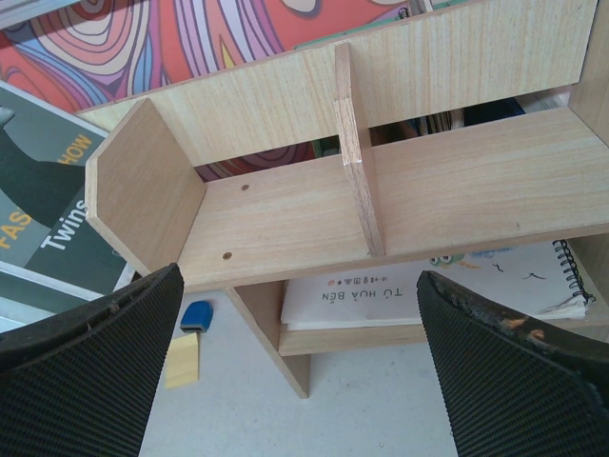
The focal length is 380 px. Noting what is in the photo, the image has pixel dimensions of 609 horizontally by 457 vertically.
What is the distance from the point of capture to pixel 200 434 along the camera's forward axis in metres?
0.482

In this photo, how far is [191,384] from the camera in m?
0.536

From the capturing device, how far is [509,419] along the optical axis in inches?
3.29

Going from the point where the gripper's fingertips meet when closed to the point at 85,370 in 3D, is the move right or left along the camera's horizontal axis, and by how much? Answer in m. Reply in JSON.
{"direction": "left", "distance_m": 0.048}

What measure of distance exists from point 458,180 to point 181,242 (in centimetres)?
25.2

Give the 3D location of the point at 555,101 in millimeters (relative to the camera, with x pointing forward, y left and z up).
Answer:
(356, -240, 125)

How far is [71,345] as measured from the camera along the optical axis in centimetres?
8.0

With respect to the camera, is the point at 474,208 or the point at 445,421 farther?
the point at 445,421

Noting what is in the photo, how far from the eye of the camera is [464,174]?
31.6cm

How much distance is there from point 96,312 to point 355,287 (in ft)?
1.083

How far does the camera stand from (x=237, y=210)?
1.213 ft

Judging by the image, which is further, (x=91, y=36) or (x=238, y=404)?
(x=91, y=36)

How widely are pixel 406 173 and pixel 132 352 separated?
0.930 feet

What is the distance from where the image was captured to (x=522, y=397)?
79mm

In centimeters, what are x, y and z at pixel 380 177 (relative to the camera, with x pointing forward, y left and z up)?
(34.5, -7.0, 5.1)

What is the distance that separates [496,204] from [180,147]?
0.294 meters

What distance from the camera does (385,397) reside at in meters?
0.451

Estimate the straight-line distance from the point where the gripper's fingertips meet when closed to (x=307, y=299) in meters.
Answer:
0.269

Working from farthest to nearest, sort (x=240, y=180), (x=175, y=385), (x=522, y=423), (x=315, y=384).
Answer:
(x=175, y=385) → (x=315, y=384) → (x=240, y=180) → (x=522, y=423)

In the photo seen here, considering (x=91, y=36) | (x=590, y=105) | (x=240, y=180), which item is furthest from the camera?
(x=91, y=36)

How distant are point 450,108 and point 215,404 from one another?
45.7 centimetres

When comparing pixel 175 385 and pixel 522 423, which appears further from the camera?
pixel 175 385

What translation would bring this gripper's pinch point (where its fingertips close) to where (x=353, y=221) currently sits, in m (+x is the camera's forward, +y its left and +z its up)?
(0.165, -0.043, 0.027)

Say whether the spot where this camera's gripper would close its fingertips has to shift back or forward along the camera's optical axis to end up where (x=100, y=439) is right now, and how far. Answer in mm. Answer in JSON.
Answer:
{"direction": "back", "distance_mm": 57}

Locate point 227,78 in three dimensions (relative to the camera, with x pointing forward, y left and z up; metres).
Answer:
(0.328, 0.066, 0.135)

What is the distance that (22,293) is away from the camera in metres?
0.271

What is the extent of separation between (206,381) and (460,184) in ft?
1.408
